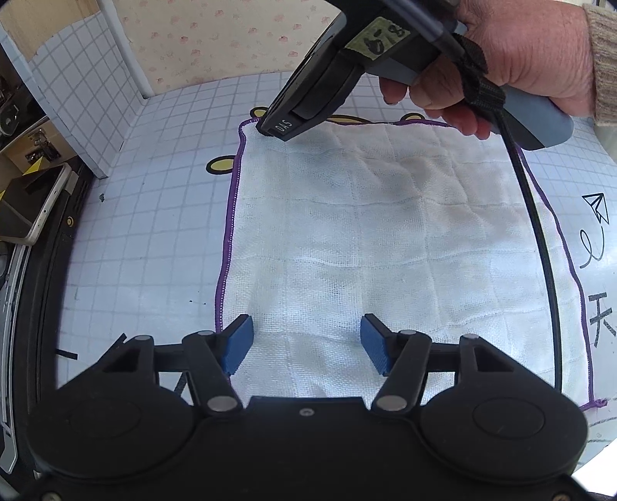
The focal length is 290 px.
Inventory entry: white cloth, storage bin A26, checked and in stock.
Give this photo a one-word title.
Towel
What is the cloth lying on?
A white surface with grid lines
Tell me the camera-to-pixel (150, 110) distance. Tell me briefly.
Seen from the camera, pixel (150, 110) lies at a depth of 0.279 m.
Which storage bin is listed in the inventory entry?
The entry lists storage bin A26.
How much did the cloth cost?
The photo can't tell us what the cloth cost.
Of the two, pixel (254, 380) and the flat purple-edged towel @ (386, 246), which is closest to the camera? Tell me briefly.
Of the flat purple-edged towel @ (386, 246) and pixel (254, 380), the one nearer the lens is pixel (254, 380).
